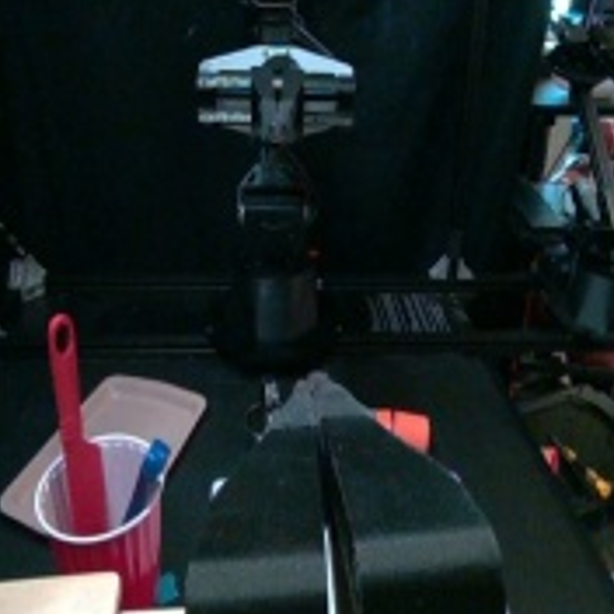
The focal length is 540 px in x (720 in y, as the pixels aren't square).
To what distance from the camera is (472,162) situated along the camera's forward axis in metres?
0.93

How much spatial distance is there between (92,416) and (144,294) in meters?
0.27

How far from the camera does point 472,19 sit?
83.9cm

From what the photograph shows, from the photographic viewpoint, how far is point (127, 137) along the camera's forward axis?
893mm

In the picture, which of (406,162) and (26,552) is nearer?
(26,552)

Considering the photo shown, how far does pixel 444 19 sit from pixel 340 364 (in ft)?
1.44

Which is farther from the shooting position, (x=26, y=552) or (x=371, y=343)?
(x=371, y=343)

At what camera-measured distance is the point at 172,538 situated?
52.4 centimetres

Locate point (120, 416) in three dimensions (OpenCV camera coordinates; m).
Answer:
(-0.234, 0.103, 0.668)

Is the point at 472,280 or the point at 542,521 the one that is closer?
the point at 542,521

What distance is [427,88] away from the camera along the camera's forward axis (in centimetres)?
86.8

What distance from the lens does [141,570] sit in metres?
0.40

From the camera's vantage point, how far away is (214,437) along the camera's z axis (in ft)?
2.10

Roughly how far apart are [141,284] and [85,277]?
0.10 meters

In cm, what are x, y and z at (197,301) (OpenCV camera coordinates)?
(-18.1, -0.6, 88.6)

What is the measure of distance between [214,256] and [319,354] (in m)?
0.30

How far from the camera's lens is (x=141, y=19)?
2.766ft

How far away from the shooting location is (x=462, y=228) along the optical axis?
93.2cm

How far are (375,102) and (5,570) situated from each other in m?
0.70

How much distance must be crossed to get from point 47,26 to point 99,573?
0.72 meters

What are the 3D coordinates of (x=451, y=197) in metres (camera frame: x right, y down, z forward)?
(0.246, -0.140, 0.921)
